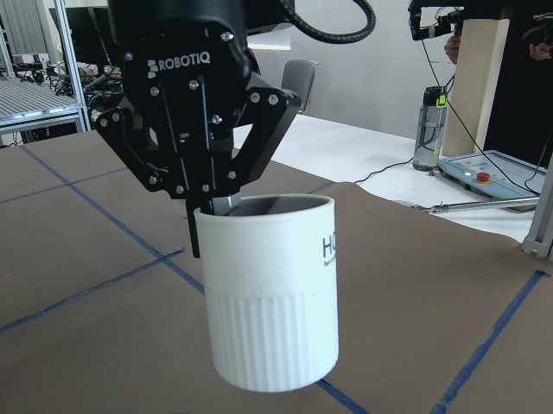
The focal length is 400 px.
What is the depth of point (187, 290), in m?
0.526
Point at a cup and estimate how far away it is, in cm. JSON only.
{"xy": [268, 254], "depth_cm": 22.8}
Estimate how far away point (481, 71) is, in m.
1.122
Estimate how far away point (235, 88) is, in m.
0.240
